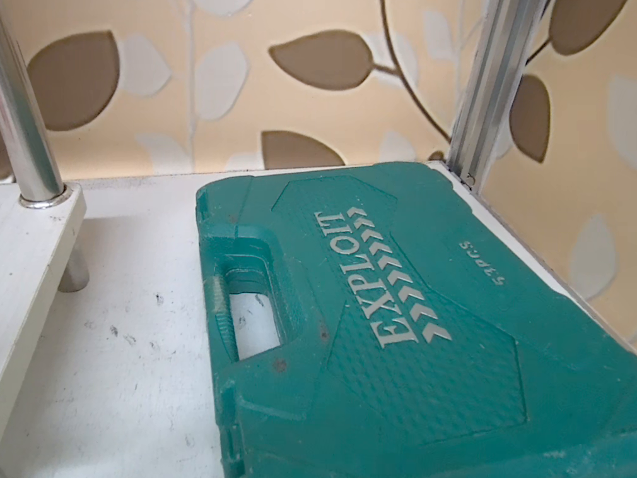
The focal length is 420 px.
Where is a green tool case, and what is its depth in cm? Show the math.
Location: (441, 386)
Edge pixels: (214, 386), (618, 343)
Apparent size = √((618 - 214)² + (386 - 343)²) = 406 px
Actual size ≈ 18.0 cm
Depth = focal length · actual size / apparent size = 420 · 18.0 / 406 = 18.6 cm
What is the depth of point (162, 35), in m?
0.403
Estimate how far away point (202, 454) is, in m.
0.217
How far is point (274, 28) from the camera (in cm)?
40.9
